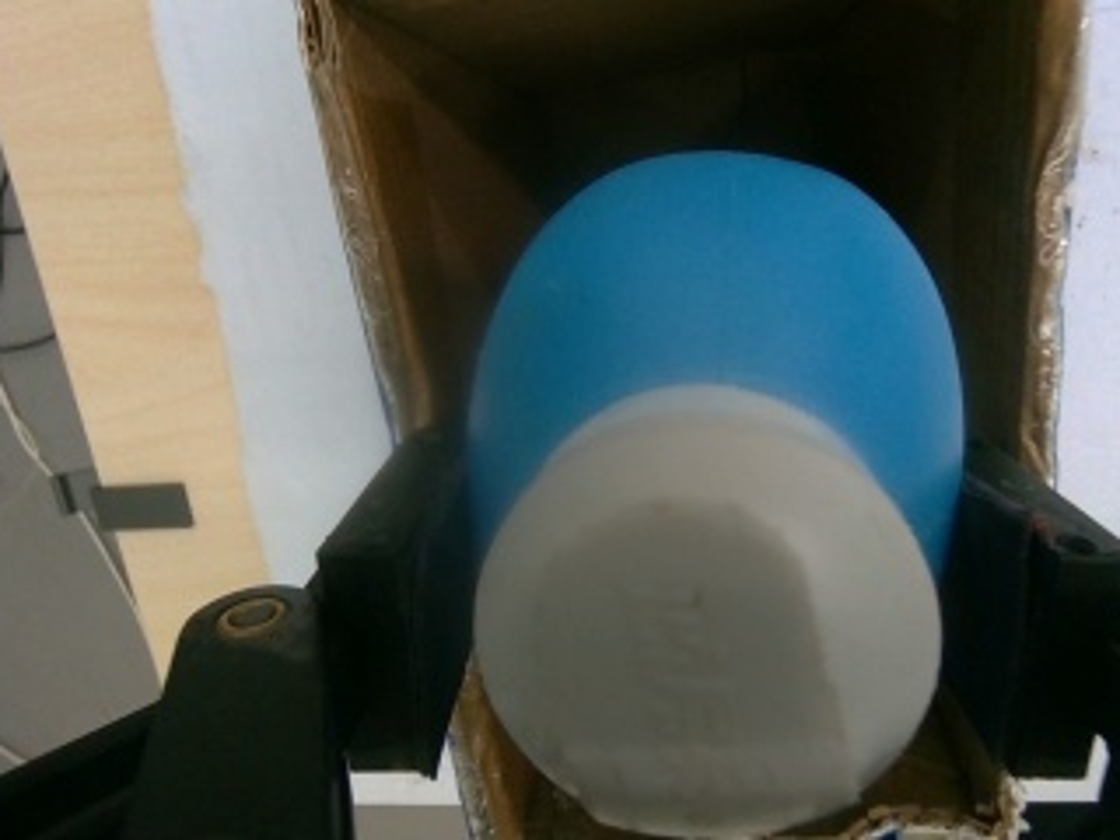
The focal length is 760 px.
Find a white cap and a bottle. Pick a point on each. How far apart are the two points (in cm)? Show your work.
White cap: pixel (708, 624), depth ≈ 5.7 cm
Bottle: pixel (719, 407), depth ≈ 6.3 cm
Difference across the image ≈ 1.6 cm
Depth difference = 6.3 - 5.7 = 0.6 cm
Total distance = sqrt(difference across the image^2 + depth difference^2) = sqrt(1.6^2 + 0.6^2) = 1.7 cm
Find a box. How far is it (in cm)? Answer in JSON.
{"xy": [491, 96], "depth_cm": 18.0}
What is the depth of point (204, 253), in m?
0.267
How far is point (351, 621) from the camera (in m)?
0.070
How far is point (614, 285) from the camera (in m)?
0.073
